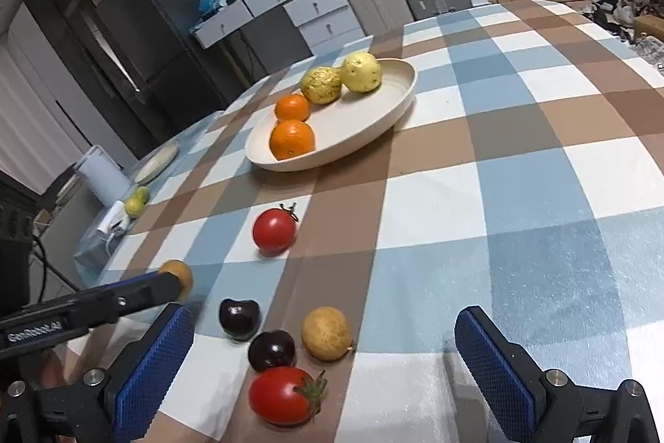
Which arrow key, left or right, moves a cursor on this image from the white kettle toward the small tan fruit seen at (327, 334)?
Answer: right
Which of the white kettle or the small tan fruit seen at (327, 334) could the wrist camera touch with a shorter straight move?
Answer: the small tan fruit
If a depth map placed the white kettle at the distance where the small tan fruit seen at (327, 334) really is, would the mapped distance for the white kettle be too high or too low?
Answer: too low
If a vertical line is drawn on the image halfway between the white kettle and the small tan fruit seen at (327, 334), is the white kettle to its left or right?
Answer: left
